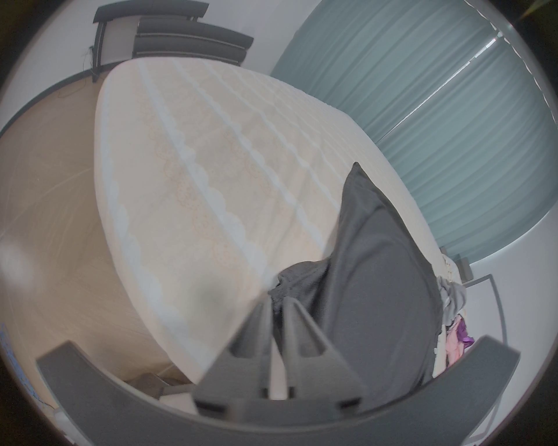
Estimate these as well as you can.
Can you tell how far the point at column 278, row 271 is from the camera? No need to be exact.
12 centimeters
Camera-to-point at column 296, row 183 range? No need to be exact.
18 centimeters
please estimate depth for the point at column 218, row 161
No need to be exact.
14 centimeters
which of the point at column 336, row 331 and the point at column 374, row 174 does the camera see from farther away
the point at column 374, row 174
